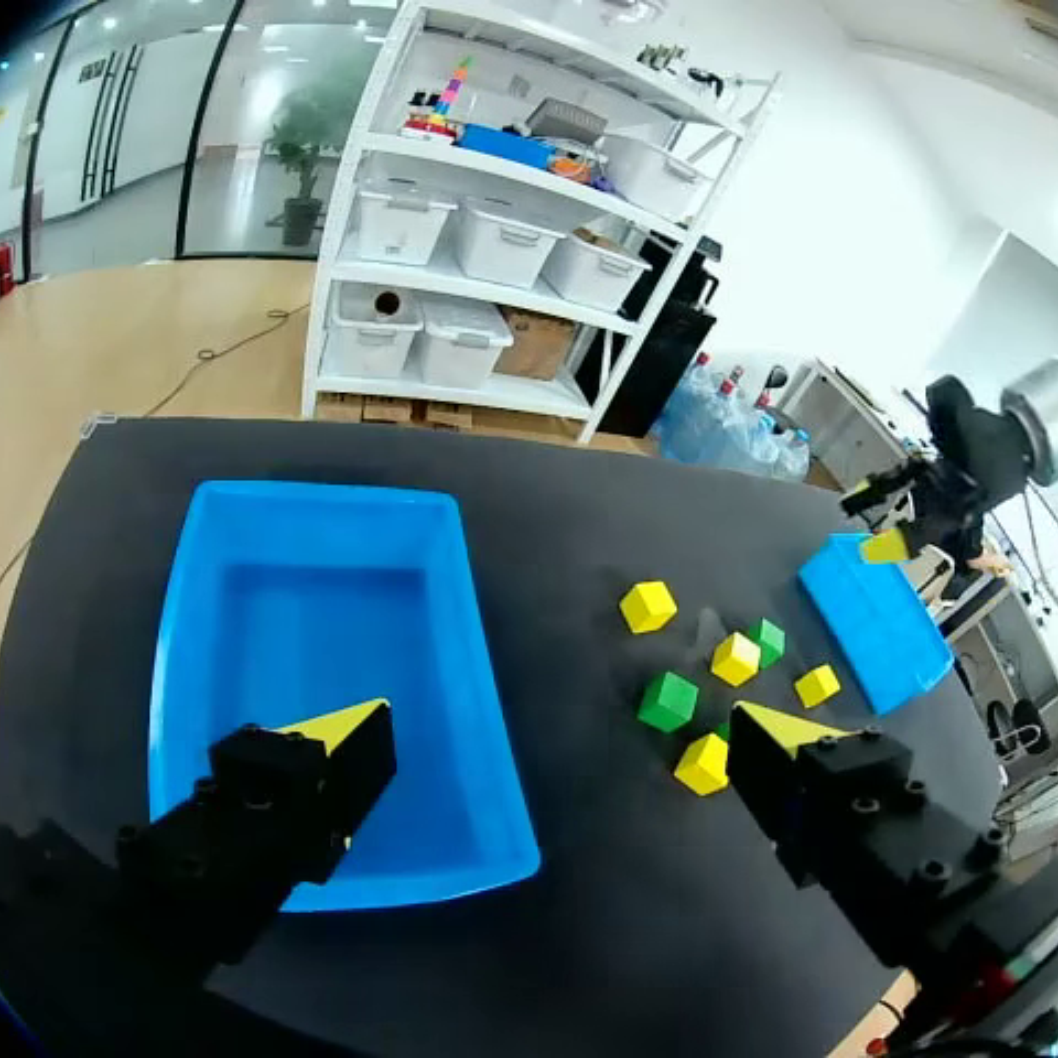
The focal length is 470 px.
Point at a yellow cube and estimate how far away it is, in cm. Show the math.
Location: (649, 607)
Edges: (624, 618), (672, 594)
Size in the image = sqrt((672 - 624)**2 + (618 - 594)**2) = 54 px
True size ~ 4.4 cm
Distance = focal length * true size / size in the image = 470 * 4.4 / 54 = 38.3 cm
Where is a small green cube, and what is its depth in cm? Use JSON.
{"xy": [765, 633], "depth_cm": 39.5}
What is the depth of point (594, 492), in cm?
47.6
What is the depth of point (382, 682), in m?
0.263
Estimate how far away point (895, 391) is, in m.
2.559
